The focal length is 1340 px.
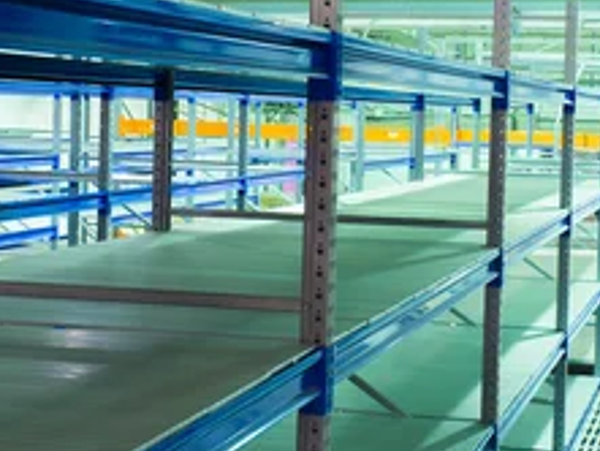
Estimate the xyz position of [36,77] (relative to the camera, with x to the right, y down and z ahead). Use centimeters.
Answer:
(-87, -49, 447)

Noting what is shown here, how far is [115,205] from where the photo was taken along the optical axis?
7.11 m

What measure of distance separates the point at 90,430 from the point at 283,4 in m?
8.68

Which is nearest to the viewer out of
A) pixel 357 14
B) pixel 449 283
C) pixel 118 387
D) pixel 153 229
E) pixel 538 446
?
pixel 118 387

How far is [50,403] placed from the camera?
6.93 ft

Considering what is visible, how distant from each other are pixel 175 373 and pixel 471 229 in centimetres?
324

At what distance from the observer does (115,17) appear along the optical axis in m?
1.84

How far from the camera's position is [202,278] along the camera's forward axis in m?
3.69

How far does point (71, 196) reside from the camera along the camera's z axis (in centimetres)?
635

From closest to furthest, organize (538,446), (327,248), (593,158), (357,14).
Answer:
(327,248) → (538,446) → (357,14) → (593,158)

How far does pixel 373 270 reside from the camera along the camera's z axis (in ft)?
13.6

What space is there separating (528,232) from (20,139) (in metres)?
9.22

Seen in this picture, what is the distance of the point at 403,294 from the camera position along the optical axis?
356cm

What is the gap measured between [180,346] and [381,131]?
17.9m

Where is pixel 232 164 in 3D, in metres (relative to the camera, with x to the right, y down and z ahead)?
(-0.47, -0.43, 9.39)

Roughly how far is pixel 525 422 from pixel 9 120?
18.2 m

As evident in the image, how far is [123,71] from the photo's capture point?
489 cm

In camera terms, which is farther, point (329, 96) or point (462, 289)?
point (462, 289)

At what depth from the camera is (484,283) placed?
187 inches

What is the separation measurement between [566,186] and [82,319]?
13.2ft

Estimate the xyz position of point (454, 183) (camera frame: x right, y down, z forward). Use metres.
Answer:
(1.07, -0.29, 9.23)

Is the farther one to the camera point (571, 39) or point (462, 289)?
point (571, 39)

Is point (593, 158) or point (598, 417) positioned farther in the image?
point (593, 158)
